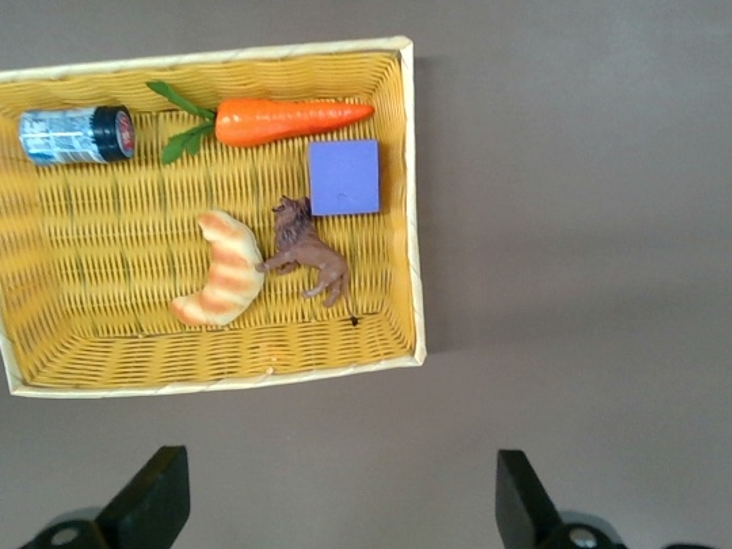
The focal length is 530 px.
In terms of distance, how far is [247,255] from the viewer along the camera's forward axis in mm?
496

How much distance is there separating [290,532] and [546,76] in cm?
56.8

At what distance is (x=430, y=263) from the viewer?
539 millimetres

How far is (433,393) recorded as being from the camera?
0.57 m

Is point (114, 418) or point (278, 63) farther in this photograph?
point (114, 418)

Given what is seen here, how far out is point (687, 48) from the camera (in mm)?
495

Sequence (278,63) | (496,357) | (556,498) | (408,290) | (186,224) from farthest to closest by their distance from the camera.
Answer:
(556,498) → (496,357) → (186,224) → (408,290) → (278,63)

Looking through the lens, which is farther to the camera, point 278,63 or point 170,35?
point 170,35

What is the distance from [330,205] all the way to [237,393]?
241mm

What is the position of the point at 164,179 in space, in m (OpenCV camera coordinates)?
(-0.193, -0.091, 0.509)

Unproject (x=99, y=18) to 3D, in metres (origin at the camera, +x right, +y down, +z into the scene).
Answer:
(-0.241, -0.232, 0.476)

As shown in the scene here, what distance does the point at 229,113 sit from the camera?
18.14 inches

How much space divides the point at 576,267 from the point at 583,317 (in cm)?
5.7

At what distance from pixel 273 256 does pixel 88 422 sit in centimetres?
28.2

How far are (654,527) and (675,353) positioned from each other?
0.755ft

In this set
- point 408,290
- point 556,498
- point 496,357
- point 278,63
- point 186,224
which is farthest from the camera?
point 556,498

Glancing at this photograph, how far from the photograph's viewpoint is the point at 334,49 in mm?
429

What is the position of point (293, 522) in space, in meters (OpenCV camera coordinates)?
(-0.084, 0.287, 0.609)

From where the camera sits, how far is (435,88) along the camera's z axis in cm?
49.9

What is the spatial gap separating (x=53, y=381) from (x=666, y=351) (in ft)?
2.09

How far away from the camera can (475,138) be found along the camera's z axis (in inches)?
20.11

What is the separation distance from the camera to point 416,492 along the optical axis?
60.4cm

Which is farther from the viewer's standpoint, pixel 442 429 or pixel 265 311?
pixel 442 429
